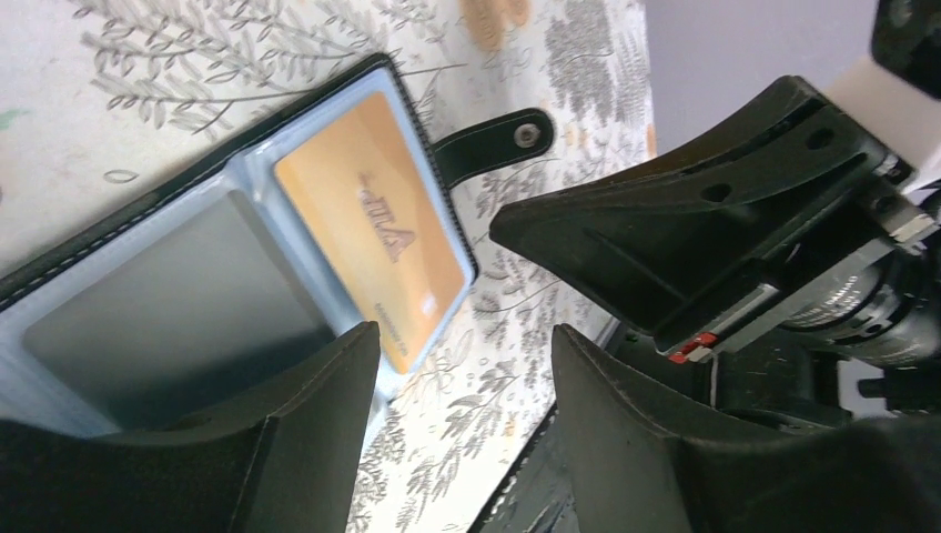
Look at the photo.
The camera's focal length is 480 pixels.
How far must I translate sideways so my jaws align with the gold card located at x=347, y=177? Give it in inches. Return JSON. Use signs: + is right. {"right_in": -1.4}
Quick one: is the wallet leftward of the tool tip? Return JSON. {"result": true}
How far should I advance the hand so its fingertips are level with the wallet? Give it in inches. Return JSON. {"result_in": 0.3}
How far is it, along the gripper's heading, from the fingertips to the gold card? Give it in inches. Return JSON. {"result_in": 1.4}
